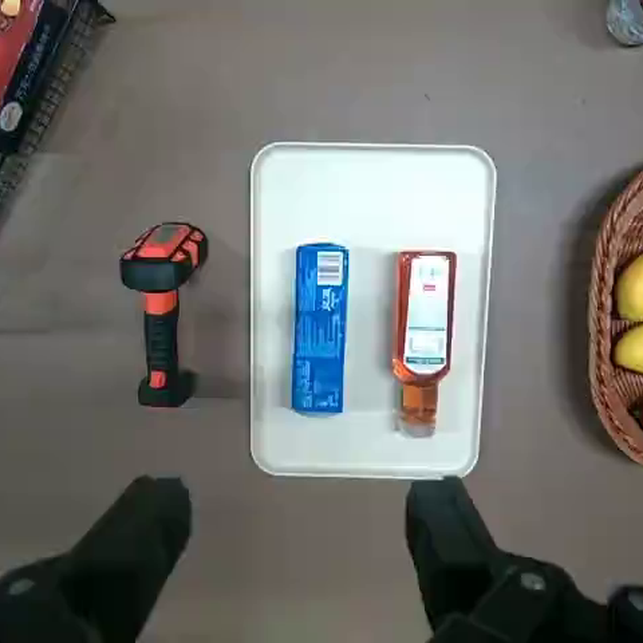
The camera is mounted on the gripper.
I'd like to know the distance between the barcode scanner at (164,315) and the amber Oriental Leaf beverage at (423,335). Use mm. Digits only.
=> 264
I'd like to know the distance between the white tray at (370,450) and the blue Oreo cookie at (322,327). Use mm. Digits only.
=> 173
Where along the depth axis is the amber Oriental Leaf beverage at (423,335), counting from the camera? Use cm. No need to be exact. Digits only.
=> 53
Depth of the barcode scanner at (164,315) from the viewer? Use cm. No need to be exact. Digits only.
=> 52
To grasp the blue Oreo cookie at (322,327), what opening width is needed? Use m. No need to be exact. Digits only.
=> 0.05
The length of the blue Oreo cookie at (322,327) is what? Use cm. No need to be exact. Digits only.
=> 18
